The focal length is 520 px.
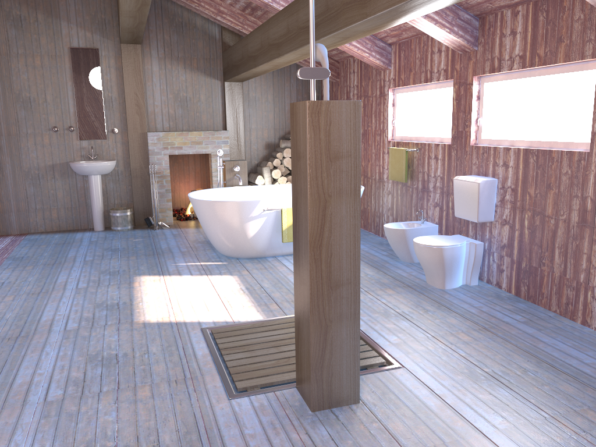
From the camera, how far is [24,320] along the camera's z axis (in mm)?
3776

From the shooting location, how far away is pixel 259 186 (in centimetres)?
622

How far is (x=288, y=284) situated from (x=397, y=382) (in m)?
1.85

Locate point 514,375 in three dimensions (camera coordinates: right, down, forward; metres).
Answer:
(1.19, 0.83, 2.84)

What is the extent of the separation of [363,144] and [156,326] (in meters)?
3.91

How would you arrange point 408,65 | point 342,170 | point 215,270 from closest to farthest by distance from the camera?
point 342,170, point 215,270, point 408,65

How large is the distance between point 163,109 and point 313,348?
561 centimetres

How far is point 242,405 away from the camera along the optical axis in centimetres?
258

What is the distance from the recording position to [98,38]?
682 cm

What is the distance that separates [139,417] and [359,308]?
1.19 metres

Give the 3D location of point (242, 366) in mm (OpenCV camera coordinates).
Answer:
(-321, 826, 2982)

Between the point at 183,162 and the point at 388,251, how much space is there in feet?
14.3

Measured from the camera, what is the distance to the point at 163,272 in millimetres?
4972

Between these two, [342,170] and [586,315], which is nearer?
[342,170]

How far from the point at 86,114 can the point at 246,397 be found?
216 inches

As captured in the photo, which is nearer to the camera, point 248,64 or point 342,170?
point 342,170

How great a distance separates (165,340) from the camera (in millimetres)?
3381

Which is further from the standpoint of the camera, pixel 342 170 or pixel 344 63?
pixel 344 63

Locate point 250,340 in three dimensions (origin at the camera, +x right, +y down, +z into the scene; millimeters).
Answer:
(-307, 755, 3341)

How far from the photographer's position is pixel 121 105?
23.1 feet

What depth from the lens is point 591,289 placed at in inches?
134

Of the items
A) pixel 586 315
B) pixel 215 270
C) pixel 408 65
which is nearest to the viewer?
pixel 586 315

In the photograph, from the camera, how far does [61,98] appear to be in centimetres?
680
